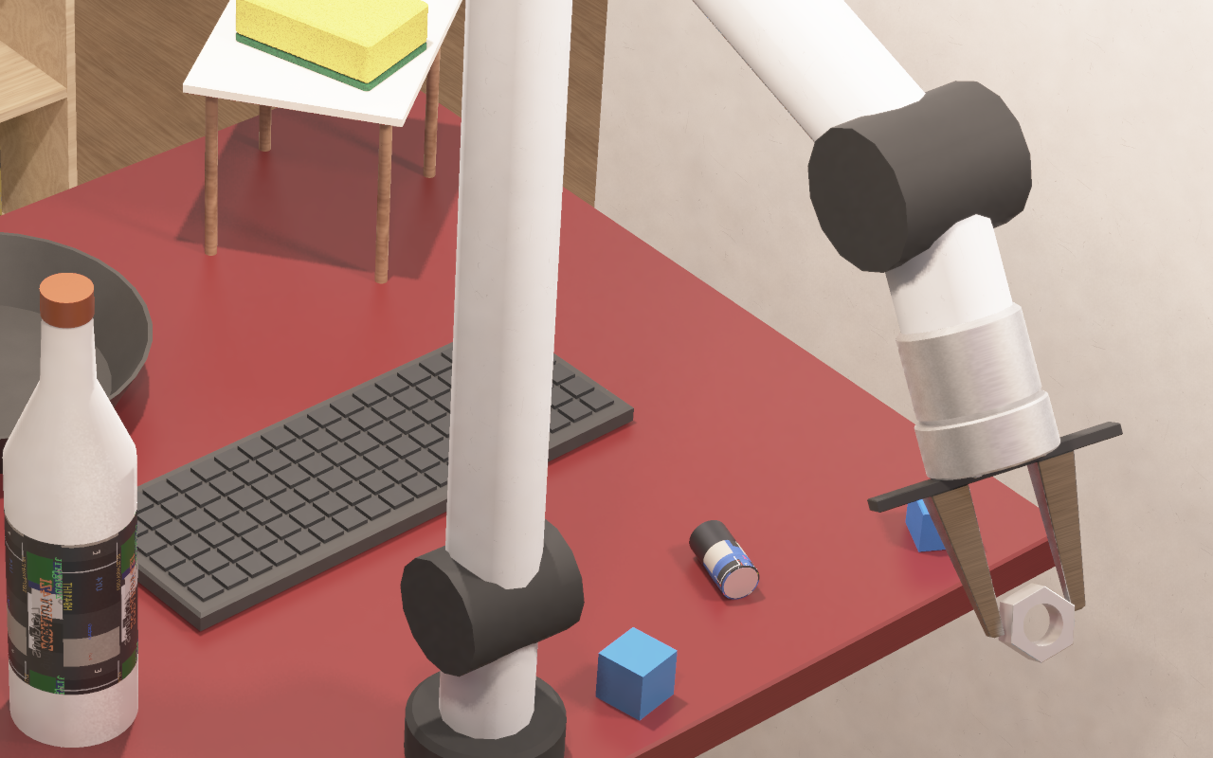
(1) How far does the bottle @ 71,540 lie from the point of view of this shot?
Solution: 8.1 ft
(2) Roughly how far is point 1208,248 from the bottle @ 71,540 in the actual scene?
Solution: 2.9 ft
(3) Tell me how far into the scene the battery @ 724,559 sits, measured from the camera.
Solution: 8.9 ft
(4) please estimate depth for the block @ 636,674
Solution: 8.5 ft
(5) Would point 1006,46 be more than 5.9 ft from the camera in this shot?
Solution: yep
(6) Say the depth of the keyboard @ 324,486.
Solution: 9.1 ft
